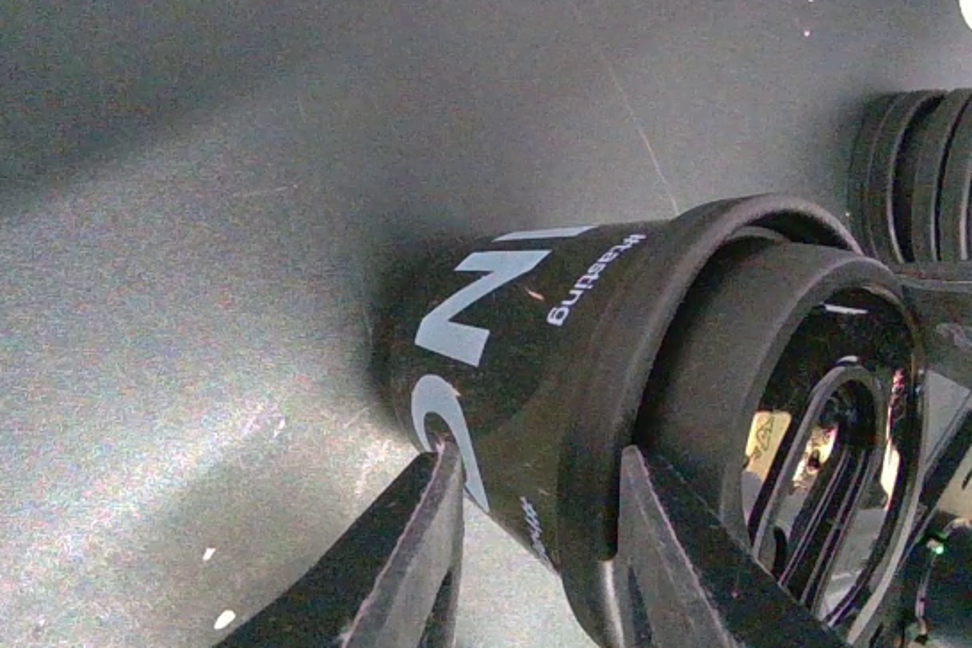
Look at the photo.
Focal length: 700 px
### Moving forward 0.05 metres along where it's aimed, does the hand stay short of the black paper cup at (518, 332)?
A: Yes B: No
B

